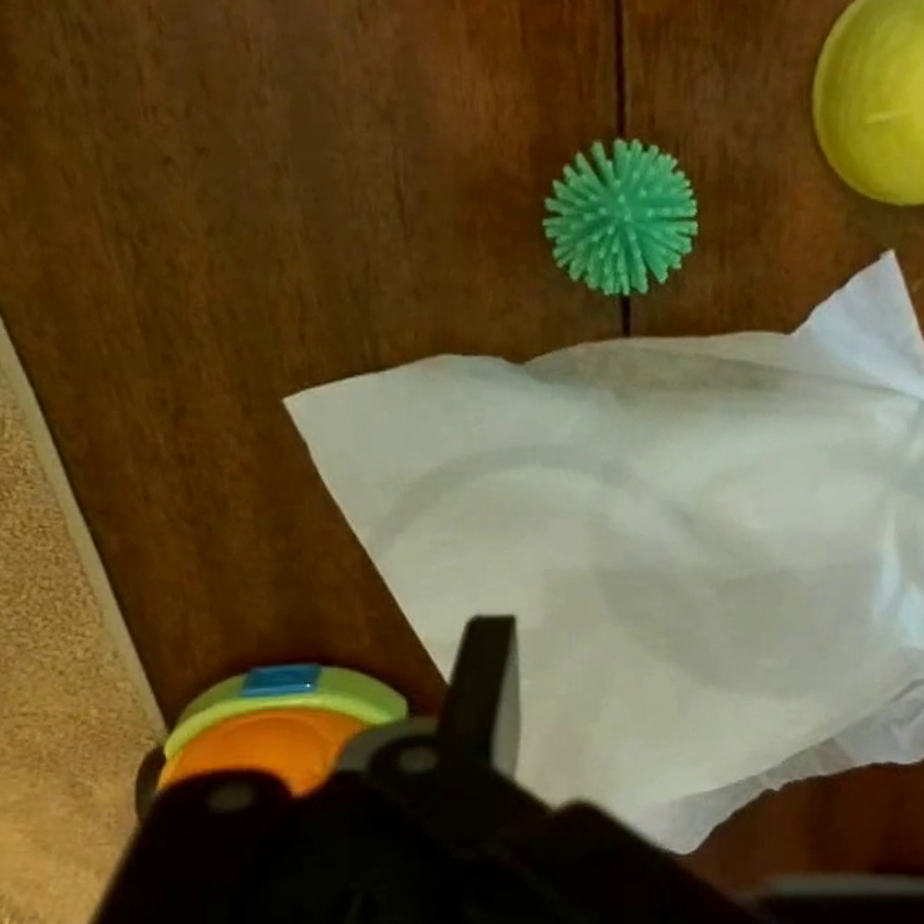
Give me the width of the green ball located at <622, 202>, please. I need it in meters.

Approx. 0.041 m

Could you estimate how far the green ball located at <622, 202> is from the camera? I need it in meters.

Approx. 0.287 m

